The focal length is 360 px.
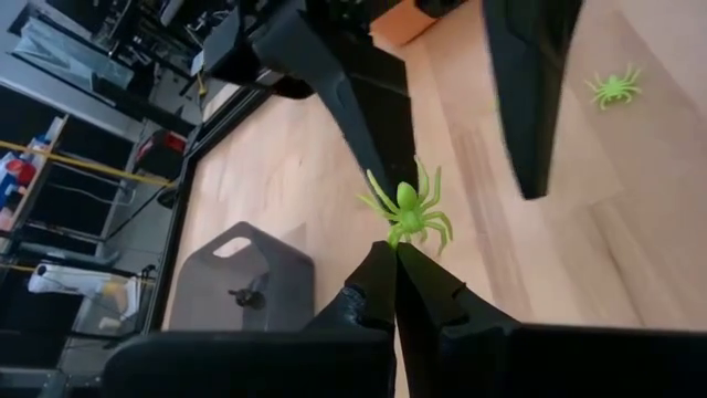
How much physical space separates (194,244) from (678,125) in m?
0.619

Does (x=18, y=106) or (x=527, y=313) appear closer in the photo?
(x=527, y=313)

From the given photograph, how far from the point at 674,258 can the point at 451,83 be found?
0.220m

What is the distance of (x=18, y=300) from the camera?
2.792m

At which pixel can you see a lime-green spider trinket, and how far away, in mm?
(409, 210), 111 mm

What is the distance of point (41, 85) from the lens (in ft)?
13.218

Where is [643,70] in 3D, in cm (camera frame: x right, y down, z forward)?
(18.1, -8.4, 22.3)

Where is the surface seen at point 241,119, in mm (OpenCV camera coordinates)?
(-213, -154, 662)

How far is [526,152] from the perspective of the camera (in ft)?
0.297

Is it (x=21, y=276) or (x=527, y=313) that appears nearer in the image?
(x=527, y=313)

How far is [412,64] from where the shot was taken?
1.258 ft

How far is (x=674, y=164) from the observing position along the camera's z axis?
194mm

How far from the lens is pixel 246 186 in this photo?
0.553 metres

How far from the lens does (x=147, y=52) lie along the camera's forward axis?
4.336 m

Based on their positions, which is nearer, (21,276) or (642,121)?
(642,121)

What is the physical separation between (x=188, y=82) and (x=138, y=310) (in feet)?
9.889

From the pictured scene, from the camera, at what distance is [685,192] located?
0.612 ft

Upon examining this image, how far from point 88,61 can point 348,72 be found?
5.143 metres
